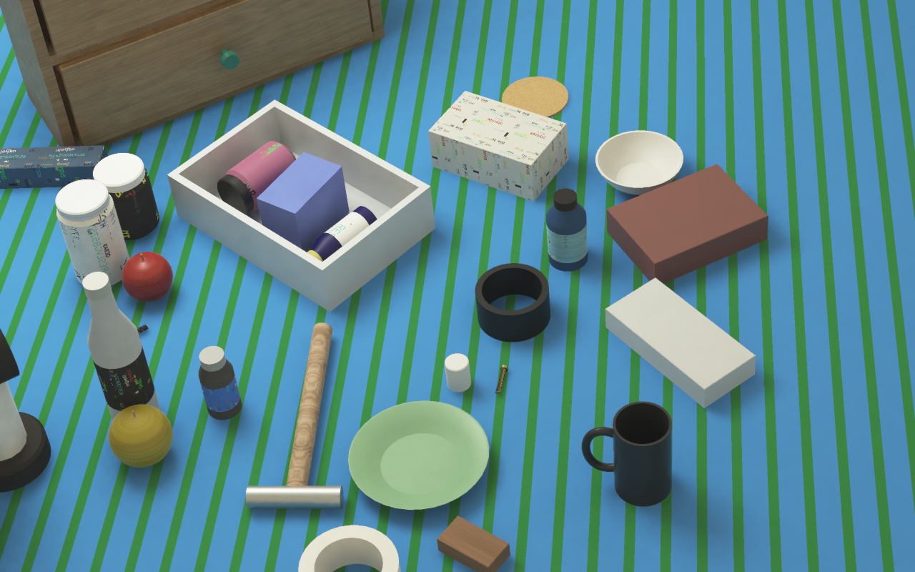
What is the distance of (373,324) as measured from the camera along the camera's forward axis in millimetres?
2312

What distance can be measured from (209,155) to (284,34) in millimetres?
264

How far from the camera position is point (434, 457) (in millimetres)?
2142

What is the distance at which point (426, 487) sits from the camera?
2110mm

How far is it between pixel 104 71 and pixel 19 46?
15.2 centimetres

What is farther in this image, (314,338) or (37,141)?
(37,141)

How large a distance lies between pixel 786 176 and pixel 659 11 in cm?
41.4

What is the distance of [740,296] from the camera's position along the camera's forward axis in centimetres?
229.6

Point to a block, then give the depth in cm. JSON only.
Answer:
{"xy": [473, 546], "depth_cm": 202.1}

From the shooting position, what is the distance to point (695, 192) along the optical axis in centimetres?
237.7

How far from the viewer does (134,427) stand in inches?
83.74

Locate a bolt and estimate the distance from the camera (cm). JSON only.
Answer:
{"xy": [501, 378], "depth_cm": 221.9}

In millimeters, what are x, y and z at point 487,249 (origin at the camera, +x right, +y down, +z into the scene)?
(40, -48, 2394)

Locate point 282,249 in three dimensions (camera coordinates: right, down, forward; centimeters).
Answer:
(-22.4, -4.7, 232.5)

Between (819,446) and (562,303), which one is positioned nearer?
(819,446)

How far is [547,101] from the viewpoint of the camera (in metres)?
2.597

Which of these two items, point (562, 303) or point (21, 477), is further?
point (562, 303)

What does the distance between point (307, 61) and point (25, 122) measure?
0.424 m

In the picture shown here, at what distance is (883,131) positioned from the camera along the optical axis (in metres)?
2.498
